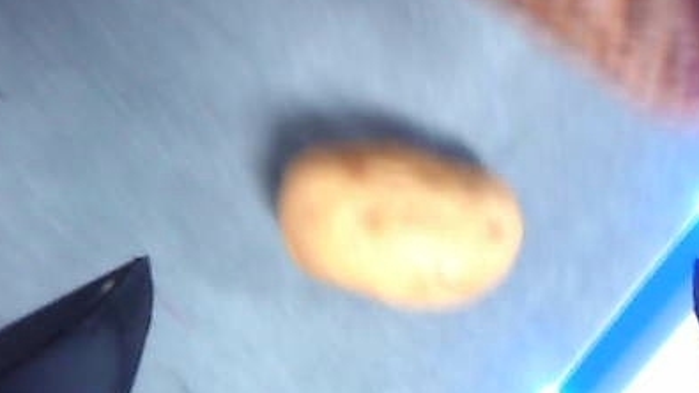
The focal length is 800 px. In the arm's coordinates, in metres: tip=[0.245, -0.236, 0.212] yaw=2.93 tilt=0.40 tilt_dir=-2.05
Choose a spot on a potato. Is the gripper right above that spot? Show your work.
Potato: pixel (399, 225)
Where the gripper would land: (377, 204)
Offset right in the image ≈ 0.007 m
Offset up in the image ≈ -0.008 m
Image right, in the arm's axes = (cos(yaw), sin(yaw)) = (cos(2.93), sin(2.93)) = (-0.978, 0.210)
Image up, in the arm's axes = (-sin(yaw), cos(yaw)) = (-0.210, -0.978)
Move = offset right * image right + offset up * image up = 0.007 * (-0.978, 0.210) + (-0.008) * (-0.210, -0.978) = (-0.005, 0.009) m
Goal = tip + move = (0.245, -0.236) + (-0.005, 0.009) = (0.240, -0.227) m
Length of the move = sqrt((-0.005)^2 + 0.009^2) = 0.010 m
Lined up (within 0.02 m)? 0.010 < 0.02, so yes
